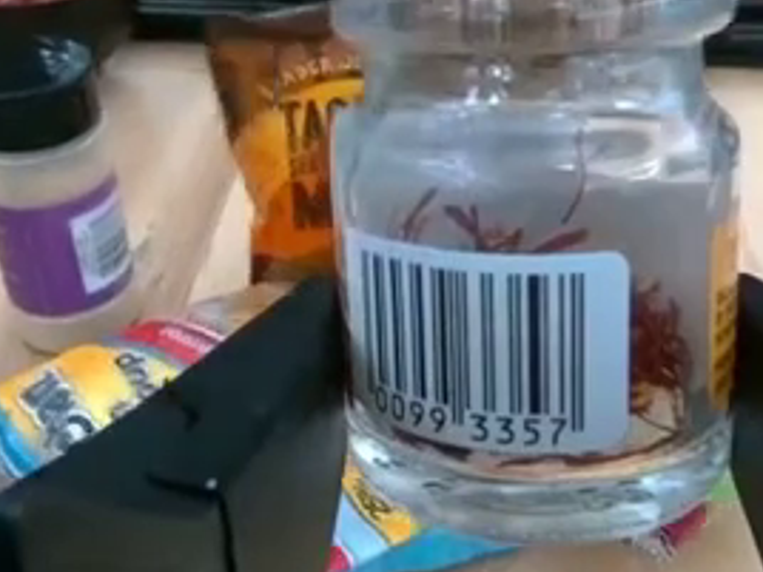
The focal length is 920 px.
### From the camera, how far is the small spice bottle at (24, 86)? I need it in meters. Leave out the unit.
0.290

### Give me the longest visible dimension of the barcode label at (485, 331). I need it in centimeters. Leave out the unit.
2.6

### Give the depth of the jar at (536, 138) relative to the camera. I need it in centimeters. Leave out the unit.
8.0

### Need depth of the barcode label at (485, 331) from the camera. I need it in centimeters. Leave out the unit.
8.0

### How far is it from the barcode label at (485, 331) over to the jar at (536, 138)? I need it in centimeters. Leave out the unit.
1.7

